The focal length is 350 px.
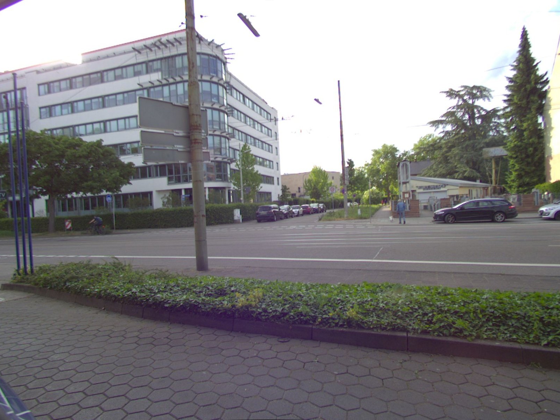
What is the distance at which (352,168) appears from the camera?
130ft

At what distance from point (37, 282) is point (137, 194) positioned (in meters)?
38.2

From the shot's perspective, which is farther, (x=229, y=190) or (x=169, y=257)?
(x=229, y=190)

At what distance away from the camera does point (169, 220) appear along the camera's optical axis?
32227 millimetres

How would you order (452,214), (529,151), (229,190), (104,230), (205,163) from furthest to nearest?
1. (229,190)
2. (529,151)
3. (104,230)
4. (452,214)
5. (205,163)

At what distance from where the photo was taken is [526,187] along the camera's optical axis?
39.4m

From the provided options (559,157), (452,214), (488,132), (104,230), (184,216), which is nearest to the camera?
(452,214)

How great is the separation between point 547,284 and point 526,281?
306 mm

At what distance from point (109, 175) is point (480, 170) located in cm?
6520

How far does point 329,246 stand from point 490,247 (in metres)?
5.36

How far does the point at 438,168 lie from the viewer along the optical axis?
2864 inches

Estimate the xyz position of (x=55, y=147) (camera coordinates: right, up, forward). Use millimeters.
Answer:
(-19520, 5252, 29839)

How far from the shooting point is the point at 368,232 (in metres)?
19.3

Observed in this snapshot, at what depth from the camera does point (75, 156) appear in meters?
29.3

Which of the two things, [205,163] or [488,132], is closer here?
[205,163]

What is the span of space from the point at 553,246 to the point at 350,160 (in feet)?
96.6

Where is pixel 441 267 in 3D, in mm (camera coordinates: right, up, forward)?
(4086, -1409, 8948)

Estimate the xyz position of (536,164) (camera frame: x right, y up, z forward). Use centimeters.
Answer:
(2828, 486, 3928)

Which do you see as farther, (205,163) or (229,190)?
(229,190)

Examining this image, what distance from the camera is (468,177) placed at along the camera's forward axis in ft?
233

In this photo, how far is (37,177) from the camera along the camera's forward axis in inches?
1184

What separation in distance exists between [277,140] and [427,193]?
38.5 metres

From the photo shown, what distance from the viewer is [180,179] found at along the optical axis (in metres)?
44.9
